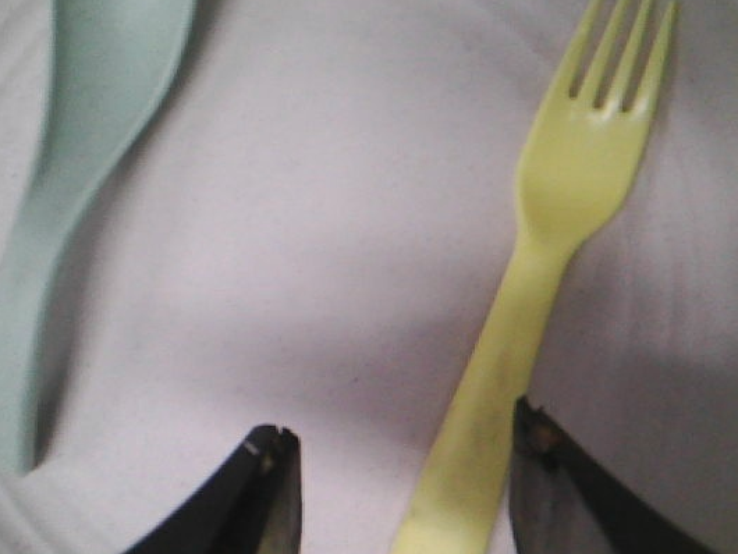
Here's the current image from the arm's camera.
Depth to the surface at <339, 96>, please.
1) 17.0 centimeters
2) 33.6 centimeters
1
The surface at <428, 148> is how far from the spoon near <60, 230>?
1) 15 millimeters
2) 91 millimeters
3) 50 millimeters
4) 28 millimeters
2
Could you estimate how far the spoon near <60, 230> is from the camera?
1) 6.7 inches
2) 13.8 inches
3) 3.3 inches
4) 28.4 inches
1
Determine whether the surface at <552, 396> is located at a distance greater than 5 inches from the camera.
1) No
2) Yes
2
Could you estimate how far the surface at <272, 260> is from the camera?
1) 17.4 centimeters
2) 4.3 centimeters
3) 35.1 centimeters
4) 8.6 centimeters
1
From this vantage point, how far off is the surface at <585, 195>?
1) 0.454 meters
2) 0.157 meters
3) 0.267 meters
2
